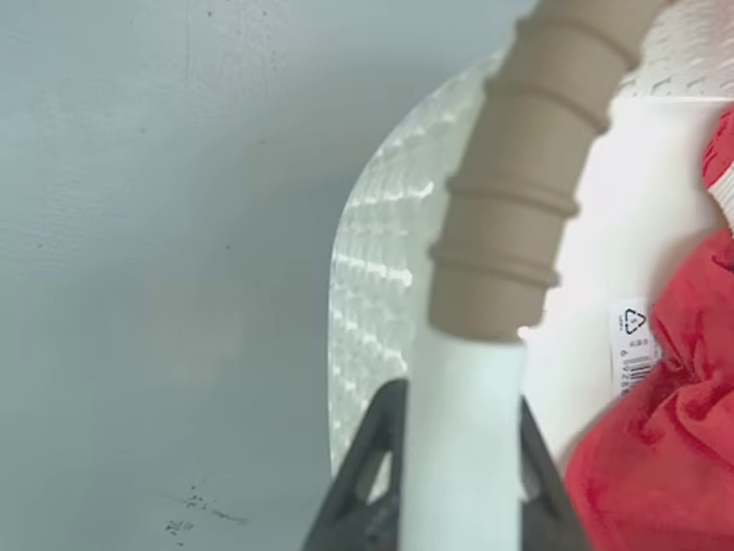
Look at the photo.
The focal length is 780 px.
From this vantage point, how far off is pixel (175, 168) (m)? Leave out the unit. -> 0.407
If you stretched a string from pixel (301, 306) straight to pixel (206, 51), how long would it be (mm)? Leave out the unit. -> 138
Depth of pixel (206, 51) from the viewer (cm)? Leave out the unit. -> 40.2
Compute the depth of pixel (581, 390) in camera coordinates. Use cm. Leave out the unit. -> 22.0
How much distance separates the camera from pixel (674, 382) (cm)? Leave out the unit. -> 21.1
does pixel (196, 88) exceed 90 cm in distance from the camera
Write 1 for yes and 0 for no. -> 0
